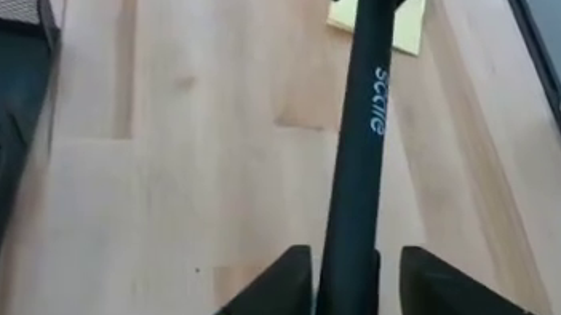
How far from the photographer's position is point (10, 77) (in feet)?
1.028

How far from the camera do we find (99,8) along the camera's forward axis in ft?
1.163

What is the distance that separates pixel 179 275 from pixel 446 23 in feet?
0.978

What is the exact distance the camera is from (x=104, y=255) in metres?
0.276

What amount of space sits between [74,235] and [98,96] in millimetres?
90

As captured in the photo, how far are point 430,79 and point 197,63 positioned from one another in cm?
17.4

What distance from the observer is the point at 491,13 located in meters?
0.444

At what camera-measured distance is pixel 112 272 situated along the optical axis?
0.892ft

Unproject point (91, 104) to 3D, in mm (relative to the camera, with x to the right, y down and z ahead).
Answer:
(-112, -31, 318)

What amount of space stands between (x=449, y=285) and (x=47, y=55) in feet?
1.005

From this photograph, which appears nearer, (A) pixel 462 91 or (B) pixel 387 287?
(B) pixel 387 287

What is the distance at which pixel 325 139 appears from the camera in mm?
342

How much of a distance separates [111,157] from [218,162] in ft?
0.201

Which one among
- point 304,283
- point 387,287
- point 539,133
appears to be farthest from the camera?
point 539,133

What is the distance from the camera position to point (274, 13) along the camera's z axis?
38.7 cm

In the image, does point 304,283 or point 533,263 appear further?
point 533,263

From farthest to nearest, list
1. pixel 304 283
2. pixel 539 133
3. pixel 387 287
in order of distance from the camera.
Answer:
pixel 539 133, pixel 387 287, pixel 304 283

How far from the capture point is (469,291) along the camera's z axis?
0.079 m

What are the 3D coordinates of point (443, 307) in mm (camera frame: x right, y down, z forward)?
(25, 23, 77)

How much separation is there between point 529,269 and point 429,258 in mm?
273

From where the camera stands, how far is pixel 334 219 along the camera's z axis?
0.100 meters

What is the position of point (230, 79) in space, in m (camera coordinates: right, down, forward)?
(-0.032, -0.052, 0.349)
